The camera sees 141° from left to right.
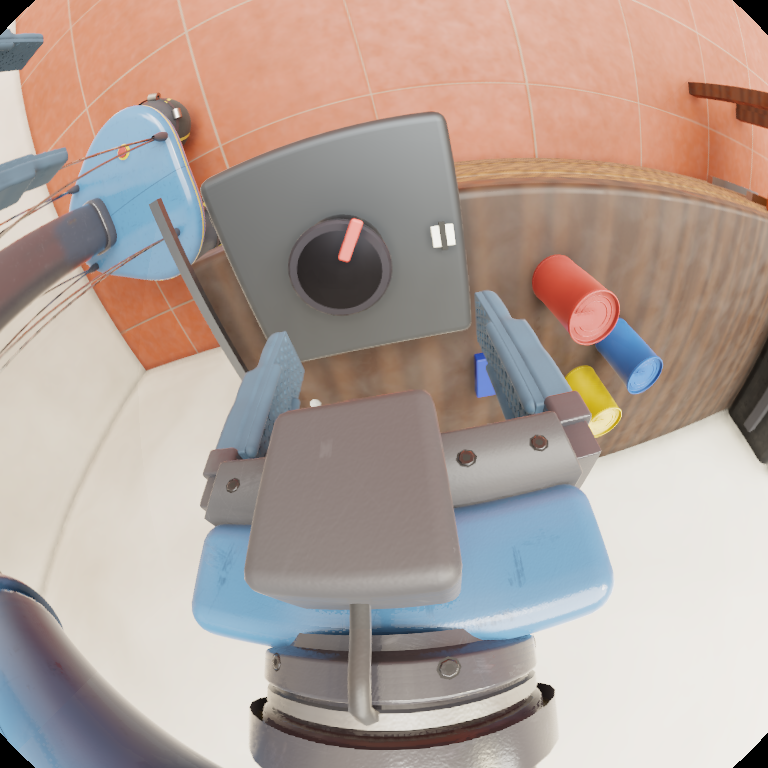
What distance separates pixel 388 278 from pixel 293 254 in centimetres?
6.8

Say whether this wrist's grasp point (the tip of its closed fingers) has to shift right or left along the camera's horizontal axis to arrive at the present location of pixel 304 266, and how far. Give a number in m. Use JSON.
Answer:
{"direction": "left", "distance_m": 0.054}

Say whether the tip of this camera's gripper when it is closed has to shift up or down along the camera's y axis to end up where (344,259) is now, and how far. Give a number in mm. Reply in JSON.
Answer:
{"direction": "up", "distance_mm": 55}

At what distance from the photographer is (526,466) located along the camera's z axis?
0.062 m

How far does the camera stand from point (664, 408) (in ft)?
1.436

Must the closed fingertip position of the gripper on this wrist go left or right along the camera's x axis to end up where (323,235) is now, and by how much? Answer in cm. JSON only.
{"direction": "left", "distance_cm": 3.9}

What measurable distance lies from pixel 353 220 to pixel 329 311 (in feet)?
0.241

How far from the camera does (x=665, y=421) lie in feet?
1.536

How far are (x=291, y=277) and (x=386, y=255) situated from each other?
0.068 meters

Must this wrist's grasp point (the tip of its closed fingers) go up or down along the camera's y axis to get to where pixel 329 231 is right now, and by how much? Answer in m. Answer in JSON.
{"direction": "up", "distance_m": 0.074}

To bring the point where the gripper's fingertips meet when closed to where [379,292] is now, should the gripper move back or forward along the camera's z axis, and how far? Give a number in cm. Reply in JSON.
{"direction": "forward", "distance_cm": 6.2}

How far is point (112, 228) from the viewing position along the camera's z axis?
1.937ft

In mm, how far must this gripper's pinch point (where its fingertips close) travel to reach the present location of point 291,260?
96

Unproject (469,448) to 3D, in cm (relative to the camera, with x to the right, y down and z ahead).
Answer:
(2.0, 1.5, 7.0)

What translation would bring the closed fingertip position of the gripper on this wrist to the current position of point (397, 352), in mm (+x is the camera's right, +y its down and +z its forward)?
(15, -8, 183)

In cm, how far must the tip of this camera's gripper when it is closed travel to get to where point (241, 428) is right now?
8.4

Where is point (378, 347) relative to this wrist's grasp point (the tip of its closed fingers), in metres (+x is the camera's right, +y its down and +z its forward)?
(-0.005, -0.013, 0.178)

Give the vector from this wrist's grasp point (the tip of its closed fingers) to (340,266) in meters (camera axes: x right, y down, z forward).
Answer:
(-0.029, -0.053, 0.043)

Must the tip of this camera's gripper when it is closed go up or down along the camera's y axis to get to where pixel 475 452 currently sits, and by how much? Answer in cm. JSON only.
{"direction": "down", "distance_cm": 4.2}

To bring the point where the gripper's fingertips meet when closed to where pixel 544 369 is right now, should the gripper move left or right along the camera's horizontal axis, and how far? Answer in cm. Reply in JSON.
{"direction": "right", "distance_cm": 5.4}
